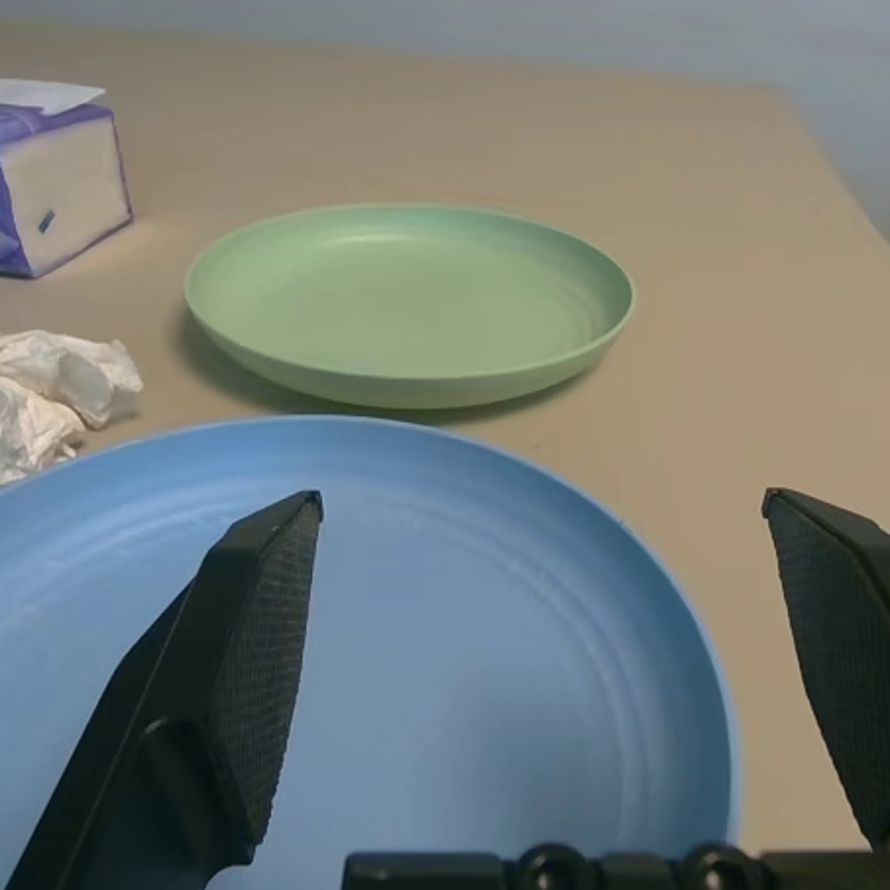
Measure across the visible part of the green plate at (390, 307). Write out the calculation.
Physical size ≈ 19.1 cm
Edge pixels: (191, 307), (631, 307)
Size in the image = 631 − 191 = 440 px
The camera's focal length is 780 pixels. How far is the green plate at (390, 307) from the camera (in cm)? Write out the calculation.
Depth = focal length × physical size / size in the image = 780 × 19.1 / 440 = 33.9 cm
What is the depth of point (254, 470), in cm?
26.1
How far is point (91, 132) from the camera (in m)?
0.400
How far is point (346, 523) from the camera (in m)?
0.245
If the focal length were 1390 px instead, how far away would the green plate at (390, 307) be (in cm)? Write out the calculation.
Depth = focal length × physical size / size in the image = 1390 × 19.1 / 440 = 60.3 cm
